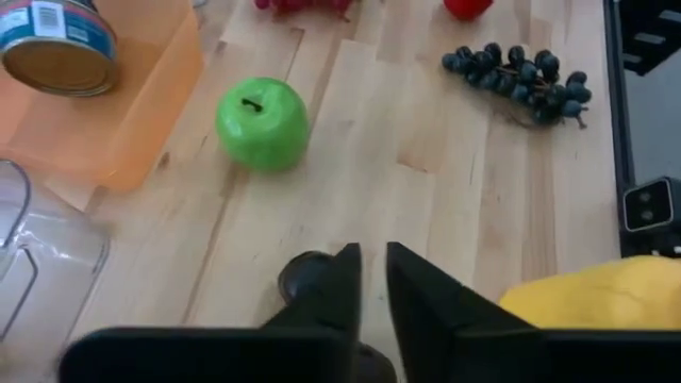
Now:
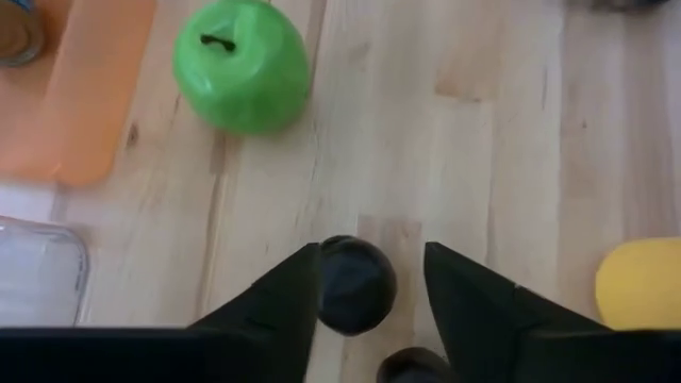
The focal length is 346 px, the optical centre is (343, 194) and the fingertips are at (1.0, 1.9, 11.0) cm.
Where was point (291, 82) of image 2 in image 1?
[296, 138]
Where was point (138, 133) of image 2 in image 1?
[169, 160]
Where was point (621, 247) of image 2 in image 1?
[518, 287]
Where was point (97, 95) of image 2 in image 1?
[149, 127]
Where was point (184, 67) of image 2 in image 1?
[224, 117]
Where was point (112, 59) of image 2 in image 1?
[165, 104]
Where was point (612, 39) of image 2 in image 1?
[519, 144]
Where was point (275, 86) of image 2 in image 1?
[285, 139]
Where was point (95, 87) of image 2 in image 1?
[150, 122]
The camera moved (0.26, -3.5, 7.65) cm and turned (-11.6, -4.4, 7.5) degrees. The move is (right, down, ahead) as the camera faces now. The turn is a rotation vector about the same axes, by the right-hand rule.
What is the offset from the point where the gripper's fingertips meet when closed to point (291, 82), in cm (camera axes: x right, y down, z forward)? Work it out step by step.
Same point in image 1: (296, 138)
Lens distortion: small
With the camera's turn undone = (296, 138) rotated by (11.6, 4.4, -7.5) degrees = (309, 69)
Shift in x = 309 - 291 = 18 px
Pixels from centre = 309 - 343 = -34 px
Depth = (focal length * move right - pixels from centre * move ahead) / shift = (346 * 0.26 - (-34) * 7.65) / 18 = (89.96 - (-260.1)) / 18 = 350.06 / 18 = 19.4 cm
Right of the camera = (x - centre x) * depth / focal length = (291 - 343) * 19.4 / 346 = -2.9 cm
Down from the camera = (y - centre y) * depth / focal length = (82 - 194) * 19.4 / 346 = -6.3 cm
Offset = (right, down, depth) - fingertips = (-2.9, -6.3, 19.4) - (1.0, 1.9, 11.0) = (-3.9, -8.2, 8.4) cm
Would closing now pinch that exact spot? no
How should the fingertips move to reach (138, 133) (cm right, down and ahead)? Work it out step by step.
Same point in image 1: (169, 160)
Lens distortion: small
With the camera's turn undone = (169, 160) rotated by (11.6, 4.4, -7.5) degrees = (188, 111)
Shift in x = 188 - 138 = 50 px
Pixels from centre = 188 - 343 = -155 px
Depth = (focal length * move right - pixels from centre * move ahead) / shift = (346 * 0.26 - (-155) * 7.65) / 50 = (89.96 - (-1185.75)) / 50 = 1275.71 / 50 = 25.5 cm
Right of the camera ≈ -15.2 cm
Down from the camera ≈ -4.6 cm
Offset = (right, down, depth) - fingertips = (-15.2, -4.6, 25.5) - (1.0, 1.9, 11.0) = (-16.2, -6.5, 14.5) cm
Would closing now pinch that exact spot? no
